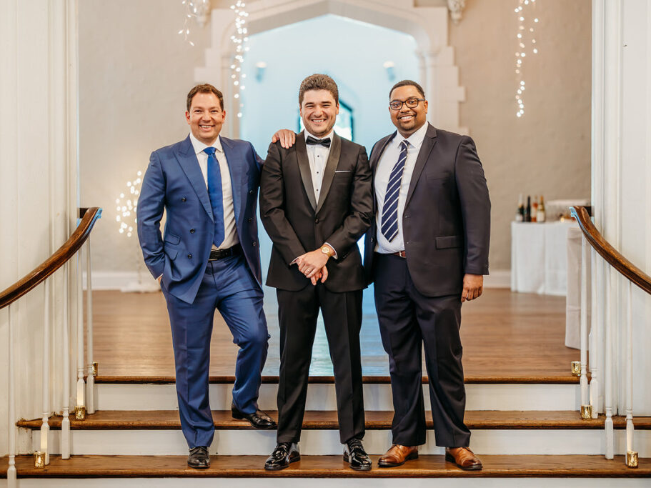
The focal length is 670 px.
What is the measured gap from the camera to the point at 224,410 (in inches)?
141

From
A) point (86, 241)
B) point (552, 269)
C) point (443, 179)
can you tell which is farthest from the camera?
point (552, 269)

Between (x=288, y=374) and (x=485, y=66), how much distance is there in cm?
601

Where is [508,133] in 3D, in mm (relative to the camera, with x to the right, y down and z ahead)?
(2191, -1327, 8079)

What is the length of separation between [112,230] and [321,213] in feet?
17.5

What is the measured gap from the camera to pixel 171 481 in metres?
3.14

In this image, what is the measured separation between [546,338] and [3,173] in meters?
3.64

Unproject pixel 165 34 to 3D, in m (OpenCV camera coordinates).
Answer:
(-1.84, -2.41, 7.69)

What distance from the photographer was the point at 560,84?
7988 millimetres

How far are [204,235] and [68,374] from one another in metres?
1.08

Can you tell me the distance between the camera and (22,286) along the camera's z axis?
3143 millimetres

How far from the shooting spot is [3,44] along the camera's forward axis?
328 centimetres

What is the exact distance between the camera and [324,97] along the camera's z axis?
9.61 feet

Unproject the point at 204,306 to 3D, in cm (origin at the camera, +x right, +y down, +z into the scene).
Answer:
(-57, 29, 315)

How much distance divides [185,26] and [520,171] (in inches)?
169

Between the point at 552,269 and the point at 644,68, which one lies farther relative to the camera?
the point at 552,269

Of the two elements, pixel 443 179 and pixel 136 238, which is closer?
pixel 443 179

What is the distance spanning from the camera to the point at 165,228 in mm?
3258

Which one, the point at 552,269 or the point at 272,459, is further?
the point at 552,269

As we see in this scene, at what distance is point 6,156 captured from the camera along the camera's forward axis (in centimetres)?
331

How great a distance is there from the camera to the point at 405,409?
10.2ft

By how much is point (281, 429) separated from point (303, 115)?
144cm

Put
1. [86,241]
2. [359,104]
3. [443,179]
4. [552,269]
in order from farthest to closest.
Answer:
[359,104] > [552,269] > [86,241] > [443,179]
